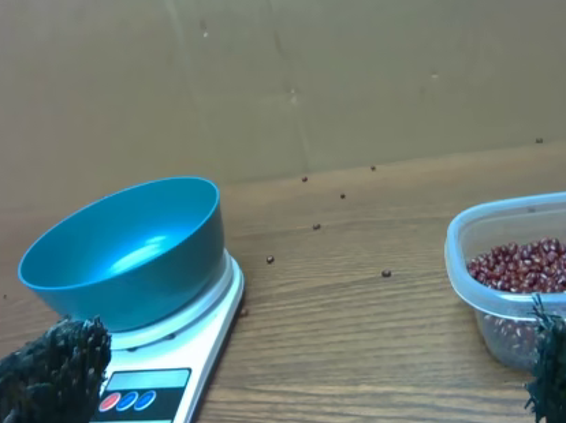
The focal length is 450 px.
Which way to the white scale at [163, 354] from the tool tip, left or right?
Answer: Left.
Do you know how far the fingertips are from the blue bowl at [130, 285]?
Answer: About 26.0 centimeters.
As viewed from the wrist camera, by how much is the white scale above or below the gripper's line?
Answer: 19.1 centimeters down.
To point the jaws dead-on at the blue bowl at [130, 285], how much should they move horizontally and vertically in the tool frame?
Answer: 13.9 centimeters left / 12.4 centimeters down.
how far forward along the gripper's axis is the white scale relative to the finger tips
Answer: About 18.3 centimeters.
